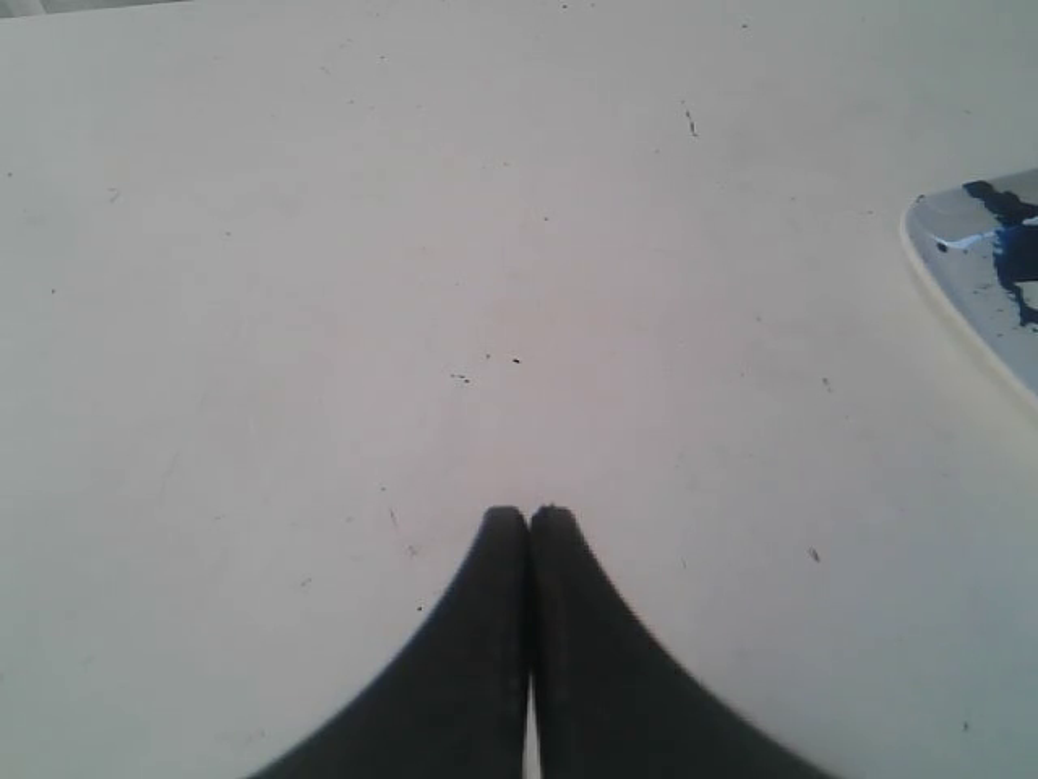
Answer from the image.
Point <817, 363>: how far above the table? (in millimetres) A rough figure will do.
0
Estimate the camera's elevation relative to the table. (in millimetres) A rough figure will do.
224
